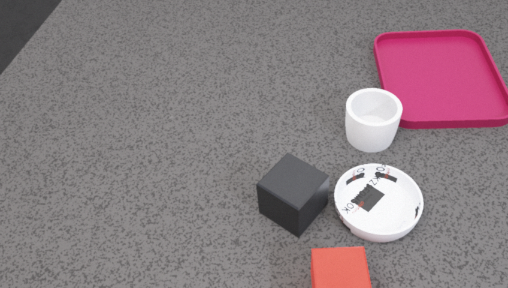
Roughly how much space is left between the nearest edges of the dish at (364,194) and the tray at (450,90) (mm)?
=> ~71mm
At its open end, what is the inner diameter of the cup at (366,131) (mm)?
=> ~44mm
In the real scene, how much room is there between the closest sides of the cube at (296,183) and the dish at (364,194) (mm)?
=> ~5mm
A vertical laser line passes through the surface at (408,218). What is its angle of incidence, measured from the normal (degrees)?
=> ~0°
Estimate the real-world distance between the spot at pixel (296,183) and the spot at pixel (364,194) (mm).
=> ~76mm
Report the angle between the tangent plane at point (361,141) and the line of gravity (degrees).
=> ~5°
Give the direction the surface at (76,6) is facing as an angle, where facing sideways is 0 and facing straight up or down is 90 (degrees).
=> ~90°
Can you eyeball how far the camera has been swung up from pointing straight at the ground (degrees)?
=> ~42°
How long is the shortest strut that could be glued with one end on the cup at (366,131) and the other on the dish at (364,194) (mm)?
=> ~28mm
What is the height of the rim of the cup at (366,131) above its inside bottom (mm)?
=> ~32mm
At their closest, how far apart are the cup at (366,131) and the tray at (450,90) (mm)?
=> ~6mm
